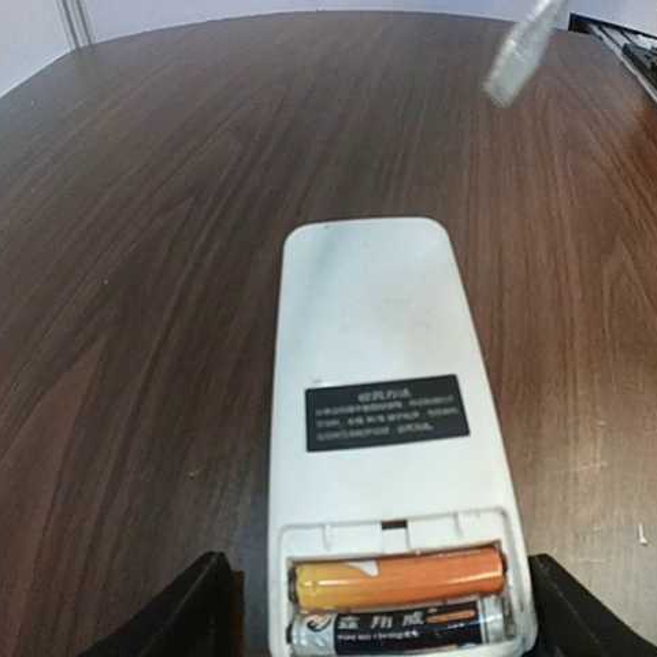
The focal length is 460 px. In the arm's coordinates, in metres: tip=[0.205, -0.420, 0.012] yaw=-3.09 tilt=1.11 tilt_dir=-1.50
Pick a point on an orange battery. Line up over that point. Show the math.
Orange battery: at (392, 581)
Spot straight below the gripper: (376, 579)
Error right in the image ~ 0.004 m
Error up in the image ~ -0.001 m
Image right, in the arm's axes = (cos(yaw), sin(yaw)) = (cos(-3.09), sin(-3.09)) = (-0.999, -0.052)
Image up, in the arm's axes = (-sin(yaw), cos(yaw)) = (0.052, -0.999)
Move = error right * image right + error up * image up = 0.004 * (-0.999, -0.052) + (-0.001) * (0.052, -0.999) = (-0.004, 0.001) m
Goal = tip + move = (0.205, -0.420) + (-0.004, 0.001) = (0.201, -0.419) m
Length of the move = sqrt((-0.004)**2 + 0.001**2) = 0.004 m
Lined up before the move (within 0.02 m)? 0.004 < 0.02, so yes
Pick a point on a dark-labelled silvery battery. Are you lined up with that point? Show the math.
Dark-labelled silvery battery: at (477, 622)
Spot straight below the gripper: (376, 579)
Error right in the image ~ 0.020 m
Error up in the image ~ -0.011 m
Image right, in the arm's axes = (cos(yaw), sin(yaw)) = (cos(-3.09), sin(-3.09)) = (-0.999, -0.052)
Image up, in the arm's axes = (-sin(yaw), cos(yaw)) = (0.052, -0.999)
Move = error right * image right + error up * image up = 0.020 * (-0.999, -0.052) + (-0.011) * (0.052, -0.999) = (-0.021, 0.010) m
Goal = tip + move = (0.205, -0.420) + (-0.021, 0.010) = (0.184, -0.410) m
Length of the move = sqrt((-0.021)**2 + 0.010**2) = 0.023 m
Lined up (within 0.02 m)? 0.023 >= 0.02, so no
